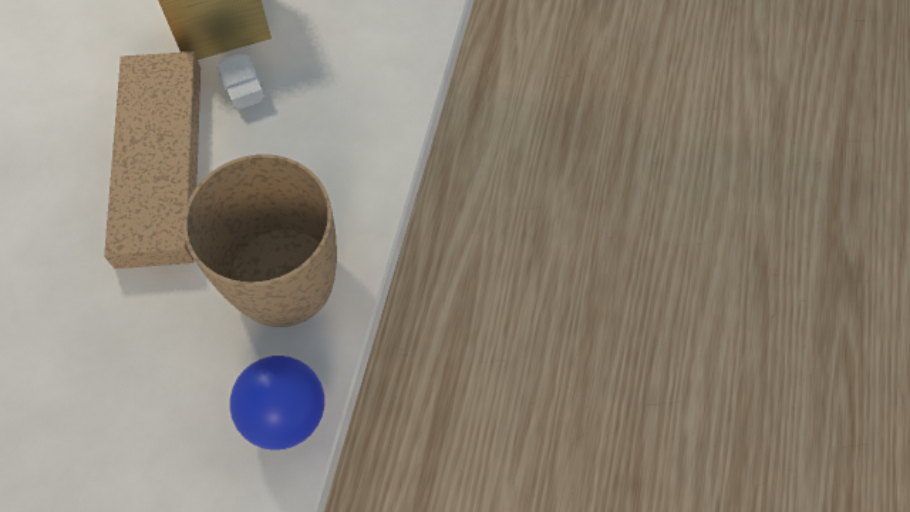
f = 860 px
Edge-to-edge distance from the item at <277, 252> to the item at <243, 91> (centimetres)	10
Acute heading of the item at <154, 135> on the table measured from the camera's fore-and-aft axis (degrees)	8
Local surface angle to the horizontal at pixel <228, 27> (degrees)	90
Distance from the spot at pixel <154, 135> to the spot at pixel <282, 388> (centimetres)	22
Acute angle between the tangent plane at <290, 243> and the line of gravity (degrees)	90
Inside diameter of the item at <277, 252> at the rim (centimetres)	8
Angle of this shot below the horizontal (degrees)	65
